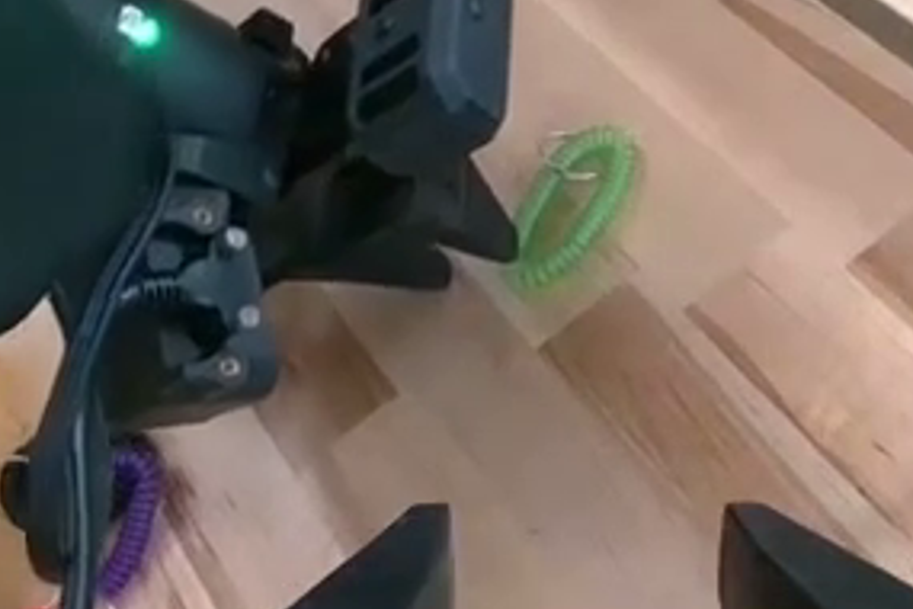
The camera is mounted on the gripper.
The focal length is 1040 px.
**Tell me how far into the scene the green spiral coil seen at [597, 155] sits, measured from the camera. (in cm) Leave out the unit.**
36.5

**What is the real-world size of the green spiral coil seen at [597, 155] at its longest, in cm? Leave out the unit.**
6.7

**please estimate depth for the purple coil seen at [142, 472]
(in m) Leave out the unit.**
0.347

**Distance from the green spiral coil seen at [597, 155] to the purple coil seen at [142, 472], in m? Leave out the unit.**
0.189

